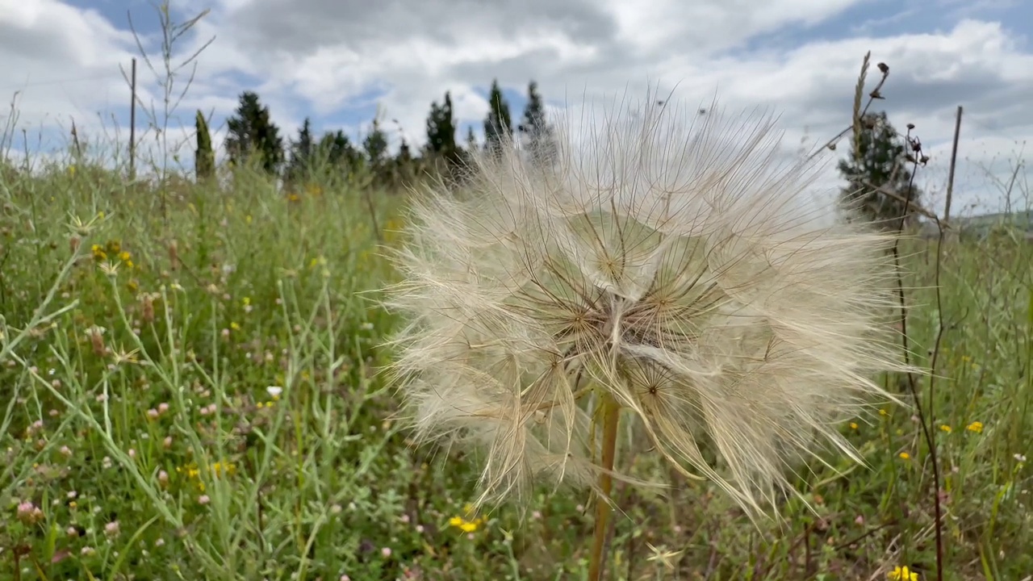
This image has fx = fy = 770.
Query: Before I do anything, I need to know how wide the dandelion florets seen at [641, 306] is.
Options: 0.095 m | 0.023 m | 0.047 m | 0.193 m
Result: 0.095 m
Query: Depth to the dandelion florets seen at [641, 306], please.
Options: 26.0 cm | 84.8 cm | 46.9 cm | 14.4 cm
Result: 14.4 cm
